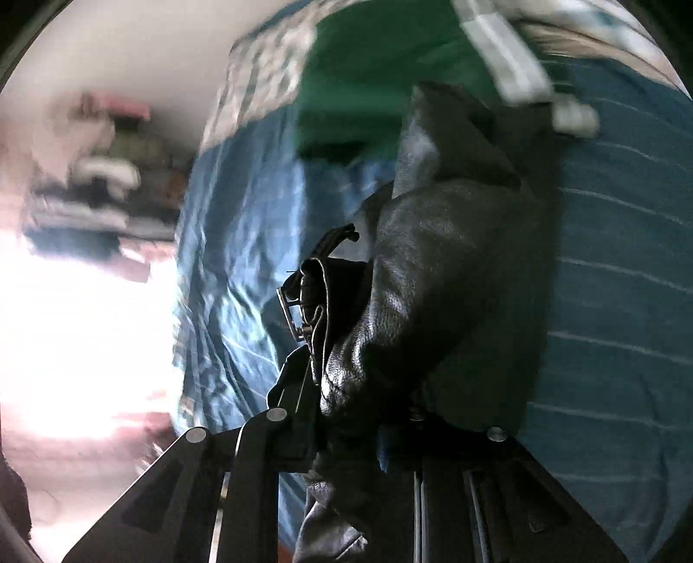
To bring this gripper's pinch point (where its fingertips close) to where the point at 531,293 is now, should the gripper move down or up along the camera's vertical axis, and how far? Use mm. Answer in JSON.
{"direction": "up", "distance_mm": 35}

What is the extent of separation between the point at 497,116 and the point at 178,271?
72.4cm

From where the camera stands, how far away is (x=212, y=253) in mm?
483

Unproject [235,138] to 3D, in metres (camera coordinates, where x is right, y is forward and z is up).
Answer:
(-0.232, 0.455, 0.318)

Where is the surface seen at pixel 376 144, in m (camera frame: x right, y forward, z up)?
(0.032, 0.267, 0.166)

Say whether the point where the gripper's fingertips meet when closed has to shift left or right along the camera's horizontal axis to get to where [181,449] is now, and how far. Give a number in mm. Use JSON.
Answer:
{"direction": "left", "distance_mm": 49}

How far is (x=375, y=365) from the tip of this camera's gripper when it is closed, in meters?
0.063

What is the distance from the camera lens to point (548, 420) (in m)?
0.187

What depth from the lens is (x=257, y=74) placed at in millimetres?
429

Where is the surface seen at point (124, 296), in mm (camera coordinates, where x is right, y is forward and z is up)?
(-1276, 1139, -30)

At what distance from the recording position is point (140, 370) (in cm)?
127.8

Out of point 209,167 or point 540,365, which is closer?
point 540,365

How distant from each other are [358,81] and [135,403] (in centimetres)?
199.7

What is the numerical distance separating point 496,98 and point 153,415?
2136mm

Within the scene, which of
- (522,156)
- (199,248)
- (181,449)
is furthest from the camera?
(199,248)

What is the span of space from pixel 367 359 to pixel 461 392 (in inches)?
8.39

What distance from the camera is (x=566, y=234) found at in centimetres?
18.4

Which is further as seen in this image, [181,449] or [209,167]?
[209,167]

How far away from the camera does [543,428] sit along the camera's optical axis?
18.9 cm

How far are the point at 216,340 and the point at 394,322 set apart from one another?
1.670 feet

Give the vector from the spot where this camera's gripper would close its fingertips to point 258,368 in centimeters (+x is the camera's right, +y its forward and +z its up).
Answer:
(-14.9, 28.7, -9.1)

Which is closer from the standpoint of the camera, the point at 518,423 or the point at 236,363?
the point at 518,423

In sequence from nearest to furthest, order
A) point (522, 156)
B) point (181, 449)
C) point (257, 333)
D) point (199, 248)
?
point (181, 449), point (522, 156), point (257, 333), point (199, 248)

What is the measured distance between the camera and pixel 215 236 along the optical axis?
47.9 cm

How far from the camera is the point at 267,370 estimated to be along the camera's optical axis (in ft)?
1.323

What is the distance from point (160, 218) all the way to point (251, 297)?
119.5 cm

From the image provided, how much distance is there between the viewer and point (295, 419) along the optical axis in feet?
0.249
